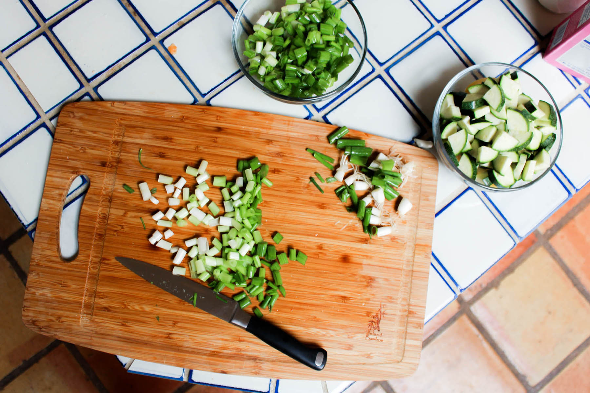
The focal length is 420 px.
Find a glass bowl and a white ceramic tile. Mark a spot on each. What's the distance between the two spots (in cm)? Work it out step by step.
Glass bowl: pixel (527, 89), depth ≈ 54.1 cm
White ceramic tile: pixel (469, 238), depth ≈ 55.2 cm
Gap in the image plane ≈ 20.7 cm
Depth gap = 55.2 - 54.1 = 1.1 cm
Distance = sqrt(gap in the image plane^2 + depth gap^2) = sqrt(20.7^2 + 1.1^2) = 20.7 cm
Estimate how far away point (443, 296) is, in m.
0.55
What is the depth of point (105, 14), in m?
0.55
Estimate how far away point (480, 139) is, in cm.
50.3
